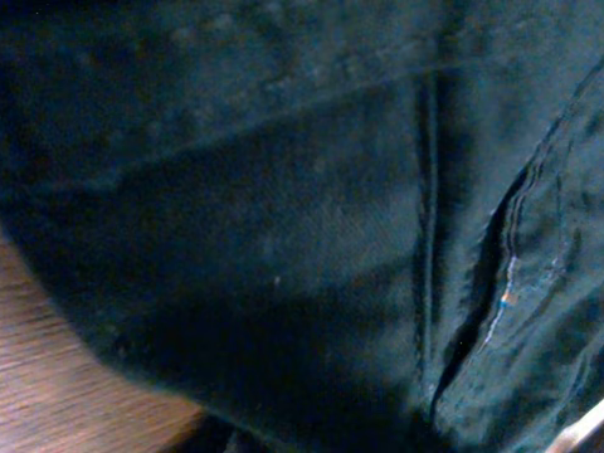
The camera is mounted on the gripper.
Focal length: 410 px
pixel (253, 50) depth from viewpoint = 0.07 m
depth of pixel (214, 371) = 0.08 m
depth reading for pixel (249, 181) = 0.07 m
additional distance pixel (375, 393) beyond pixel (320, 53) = 0.03 m
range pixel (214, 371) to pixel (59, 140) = 0.05 m
